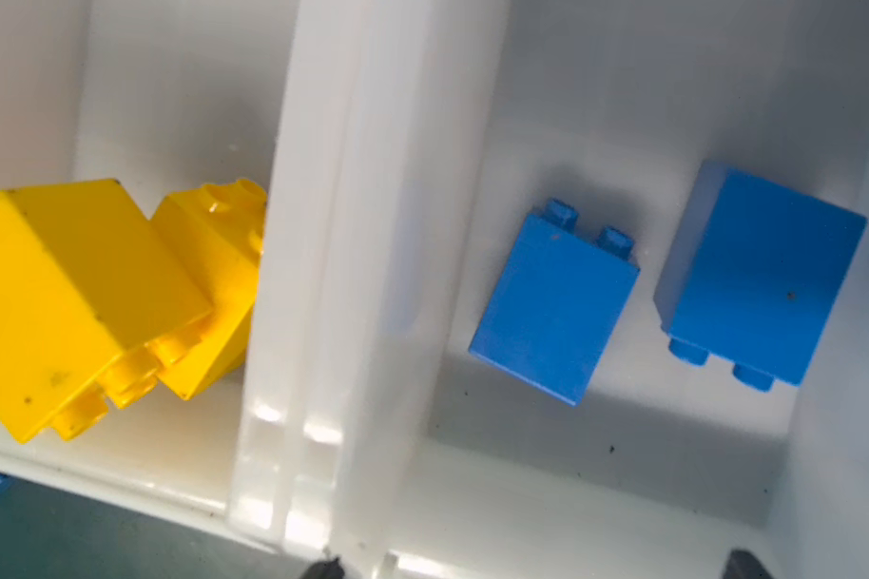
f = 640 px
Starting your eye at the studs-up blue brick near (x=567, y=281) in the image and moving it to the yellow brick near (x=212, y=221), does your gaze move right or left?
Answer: left
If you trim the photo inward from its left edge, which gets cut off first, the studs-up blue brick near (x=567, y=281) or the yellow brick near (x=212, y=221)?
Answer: the yellow brick
